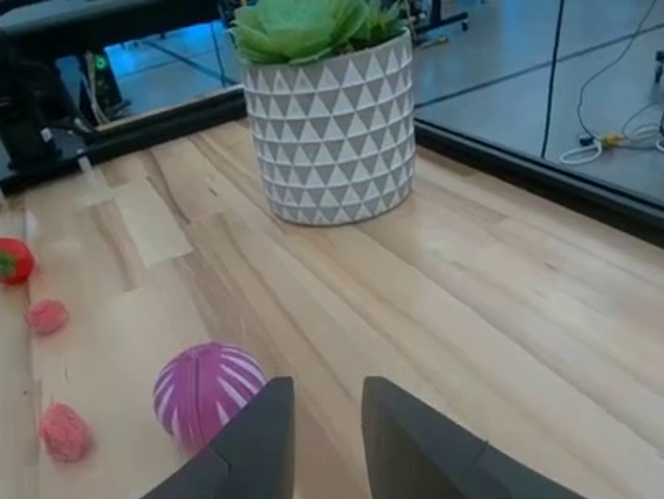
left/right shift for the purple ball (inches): left 1.8
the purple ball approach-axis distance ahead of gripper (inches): 5.0
